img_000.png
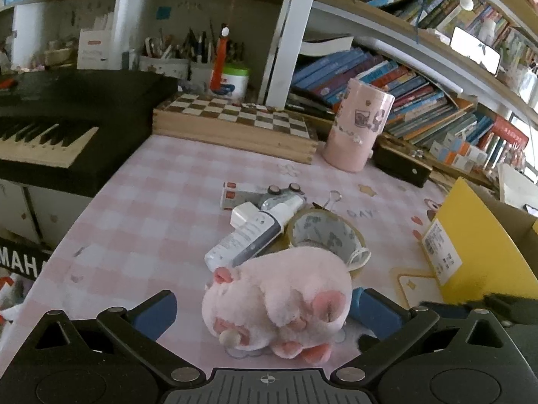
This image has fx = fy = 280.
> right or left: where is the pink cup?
right
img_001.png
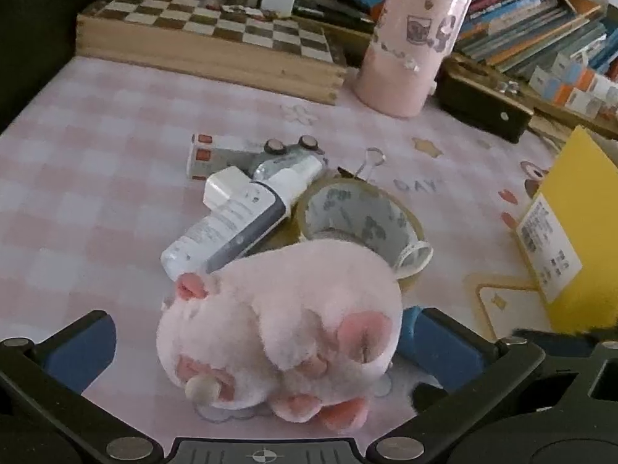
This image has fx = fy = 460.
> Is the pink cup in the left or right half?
right
